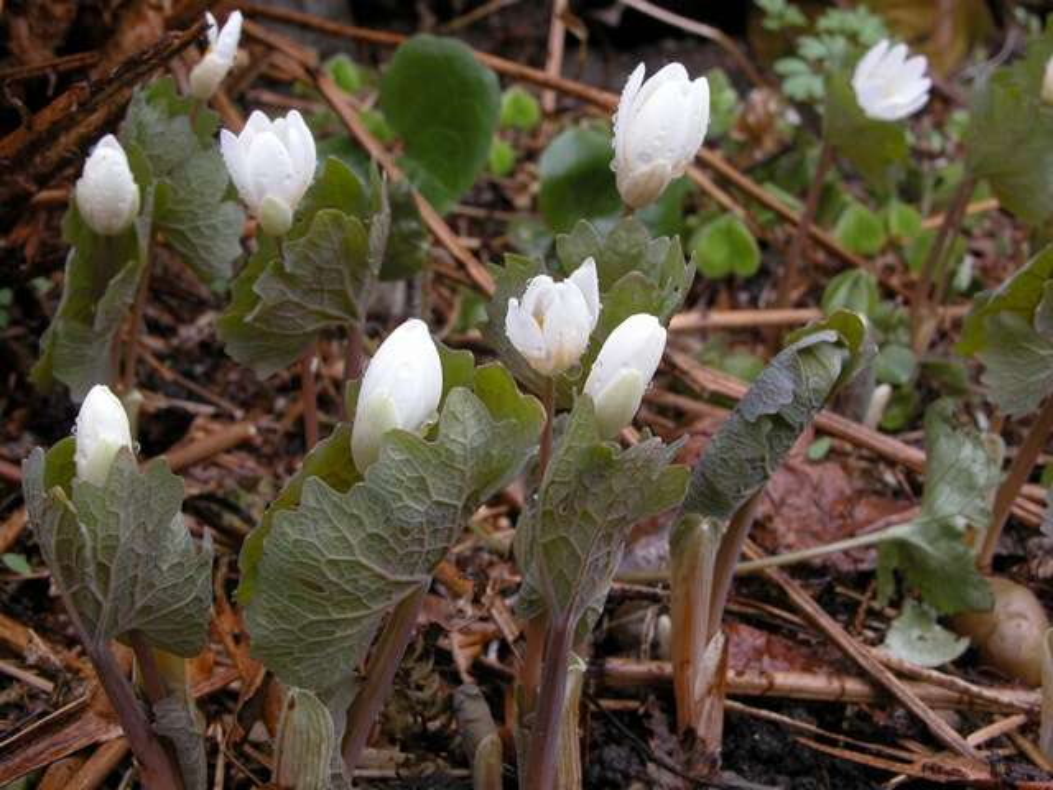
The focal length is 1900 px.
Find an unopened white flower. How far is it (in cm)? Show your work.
Location: (397, 390)
Edge pixels: (359, 469), (426, 325)
Apparent span = √((426 - 359)² + (469 - 325)²) = 159 px
Actual span ≈ 2.7 cm
Depth = focal length × actual span / apparent span = 1900 × 2.7 / 159 = 32.3 cm
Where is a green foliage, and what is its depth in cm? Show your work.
Location: (380, 530)
Edge pixels: (262, 659), (515, 389)
Apparent span = √((515 - 262)² + (659 - 389)²) = 370 px
Actual span ≈ 6.3 cm
Depth = focal length × actual span / apparent span = 1900 × 6.3 / 370 = 32.4 cm
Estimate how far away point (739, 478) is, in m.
0.377
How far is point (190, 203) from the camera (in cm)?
45.3
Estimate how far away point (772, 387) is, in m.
0.372
